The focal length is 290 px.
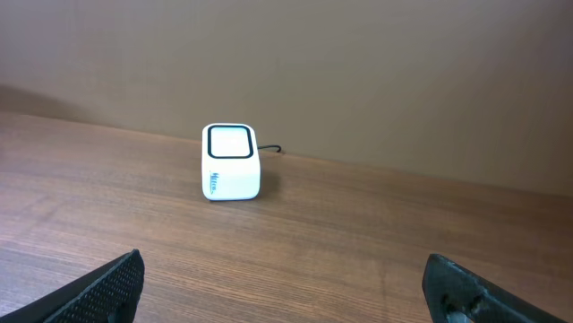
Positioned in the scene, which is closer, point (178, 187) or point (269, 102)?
point (178, 187)

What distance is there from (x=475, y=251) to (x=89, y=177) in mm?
607

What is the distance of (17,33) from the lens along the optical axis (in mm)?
644

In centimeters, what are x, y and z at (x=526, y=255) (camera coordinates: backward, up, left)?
(-40.4, -13.3, -34.2)

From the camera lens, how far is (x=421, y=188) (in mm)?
550

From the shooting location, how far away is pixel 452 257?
0.385 m

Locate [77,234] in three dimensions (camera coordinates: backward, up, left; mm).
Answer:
(-361, -93, 259)

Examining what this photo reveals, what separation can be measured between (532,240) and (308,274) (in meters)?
0.362

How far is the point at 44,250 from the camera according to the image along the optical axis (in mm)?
332

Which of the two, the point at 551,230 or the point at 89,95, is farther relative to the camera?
the point at 89,95

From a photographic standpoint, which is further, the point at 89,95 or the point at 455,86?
the point at 89,95

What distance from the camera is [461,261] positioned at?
0.380m

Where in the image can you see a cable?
[277,146]

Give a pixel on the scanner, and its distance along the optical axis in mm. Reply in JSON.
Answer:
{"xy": [231, 161], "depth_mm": 448}

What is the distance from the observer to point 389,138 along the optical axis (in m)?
0.591

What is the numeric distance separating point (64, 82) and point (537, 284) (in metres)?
0.948

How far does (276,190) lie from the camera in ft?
1.641

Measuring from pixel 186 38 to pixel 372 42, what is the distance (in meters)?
0.362

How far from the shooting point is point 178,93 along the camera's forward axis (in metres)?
0.634
